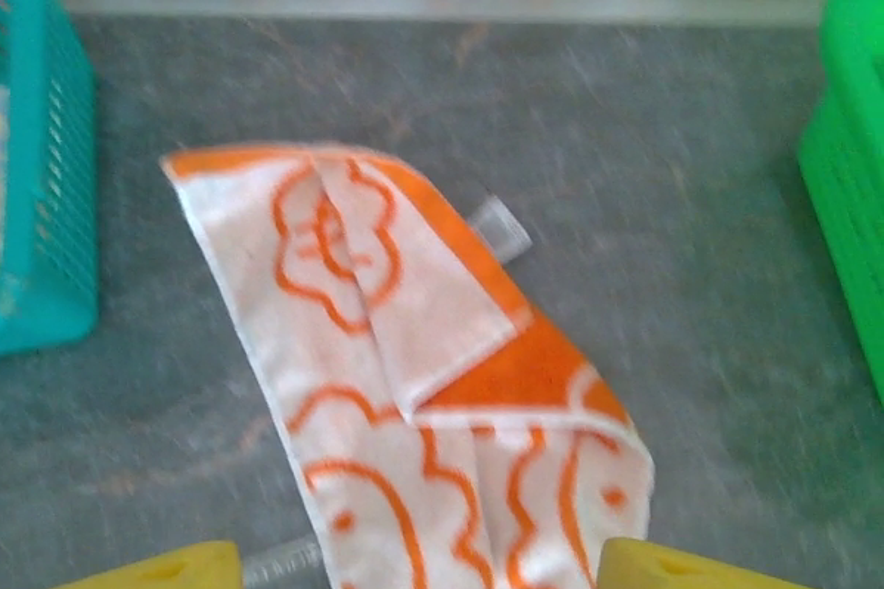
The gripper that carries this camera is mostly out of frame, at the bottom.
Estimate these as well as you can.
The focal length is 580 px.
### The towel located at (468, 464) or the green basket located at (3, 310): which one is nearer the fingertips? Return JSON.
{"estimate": "towel"}

